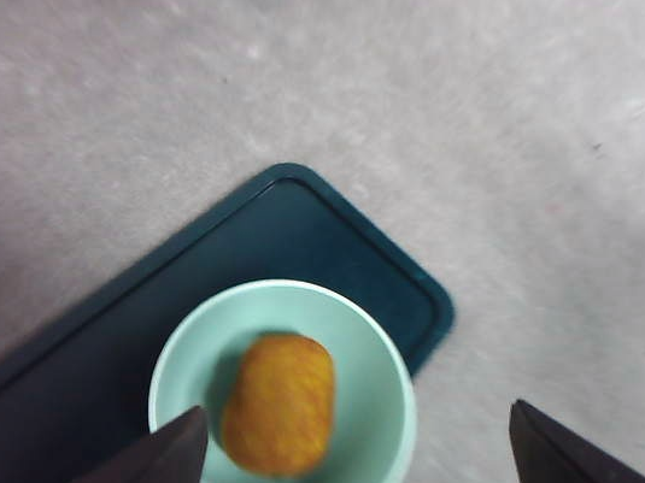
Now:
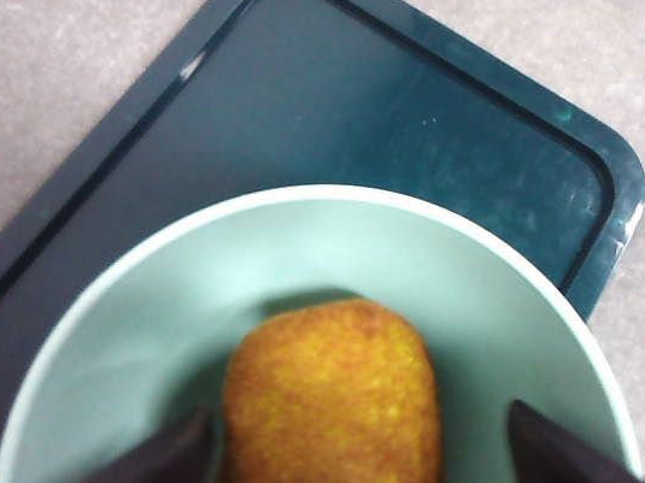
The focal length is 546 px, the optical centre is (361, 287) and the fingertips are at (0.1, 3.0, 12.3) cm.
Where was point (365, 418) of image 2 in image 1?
[303, 381]
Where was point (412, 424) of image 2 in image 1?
[324, 389]
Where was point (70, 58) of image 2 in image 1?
[170, 191]
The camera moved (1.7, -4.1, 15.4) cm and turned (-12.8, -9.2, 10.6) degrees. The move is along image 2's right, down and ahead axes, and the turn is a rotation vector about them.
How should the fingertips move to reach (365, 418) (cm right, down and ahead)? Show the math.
In image 1: (303, 381)
Lens distortion: small
With the camera's turn undone = (303, 381) rotated by (12.8, 9.2, -10.6) degrees = (398, 259)
Disparity in y = 259 - 418 = -159 px
Pixels from centre = 259 - 287 = -28 px
Depth = (focal length × move down - pixels from centre × move ahead) / disparity = (546 × (-4.1) - (-28) × 15.4) / (-159) = (-2238.6 - (-431.2)) / (-159) = -1807.4 / (-159) = 11.4 cm
Right of the camera = (x - centre x) × depth / focal length = (365 - 361) × 11.4 / 546 = 0.1 cm
Down from the camera = (y - centre y) × depth / focal length = (418 - 287) × 11.4 / 546 = 2.7 cm
From the fingertips = (right, down, depth) - fingertips = (0.1, 2.7, 11.4) - (0.1, 3.0, 12.3) = (0.0, -0.3, -0.9) cm
Between the fingers? yes
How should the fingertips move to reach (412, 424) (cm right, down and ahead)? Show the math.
In image 1: (324, 389)
Lens distortion: small
With the camera's turn undone = (324, 389) rotated by (12.8, 9.2, -10.6) degrees = (420, 263)
Disparity in y = 263 - 424 = -161 px
Pixels from centre = 263 - 287 = -24 px
Depth = (focal length × move down - pixels from centre × move ahead) / disparity = (546 × (-4.1) - (-24) × 15.4) / (-161) = (-2238.6 - (-369.6)) / (-161) = -1869 / (-161) = 11.6 cm
Right of the camera = (x - centre x) × depth / focal length = (412 - 361) × 11.6 / 546 = 1.1 cm
Down from the camera = (y - centre y) × depth / focal length = (424 - 287) × 11.6 / 546 = 2.9 cm
From the fingertips = (right, down, depth) - fingertips = (1.1, 2.9, 11.6) - (0.1, 3.0, 12.3) = (1.0, -0.1, -0.7) cm
Between the fingers? yes
